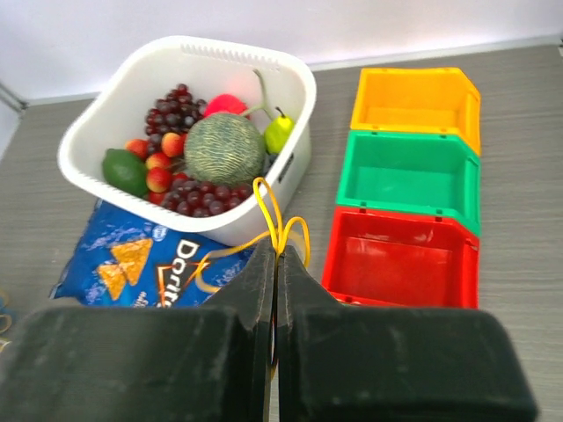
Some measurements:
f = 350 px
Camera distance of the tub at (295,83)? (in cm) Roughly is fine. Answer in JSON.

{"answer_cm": 48}

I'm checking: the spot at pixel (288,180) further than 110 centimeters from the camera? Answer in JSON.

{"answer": false}

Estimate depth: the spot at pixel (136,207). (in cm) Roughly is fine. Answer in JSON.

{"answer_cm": 42}

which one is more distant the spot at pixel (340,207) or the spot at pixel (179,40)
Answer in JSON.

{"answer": "spot at pixel (179,40)"}

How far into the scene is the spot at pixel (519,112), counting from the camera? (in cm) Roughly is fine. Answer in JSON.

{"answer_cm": 53}

